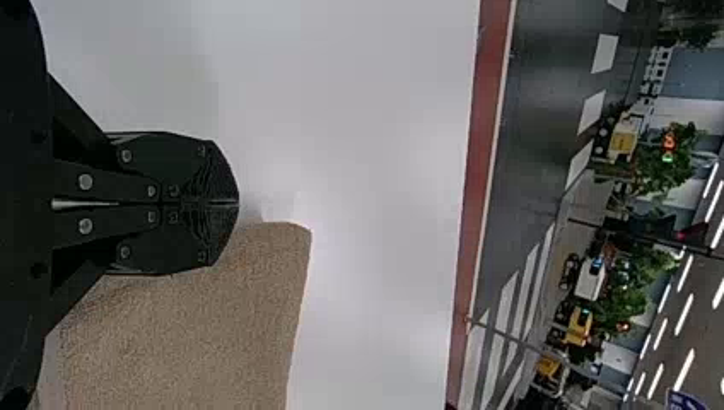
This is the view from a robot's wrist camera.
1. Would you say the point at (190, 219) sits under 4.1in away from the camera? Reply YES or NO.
NO
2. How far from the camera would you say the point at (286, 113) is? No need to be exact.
The camera is 11in from the point at (286, 113).
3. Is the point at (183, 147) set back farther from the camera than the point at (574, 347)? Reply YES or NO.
NO
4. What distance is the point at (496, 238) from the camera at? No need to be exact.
It's roughly 139in from the lens.
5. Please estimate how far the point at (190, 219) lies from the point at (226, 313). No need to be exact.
It's about 3in.
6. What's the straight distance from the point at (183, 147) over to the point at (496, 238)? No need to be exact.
Around 142in.
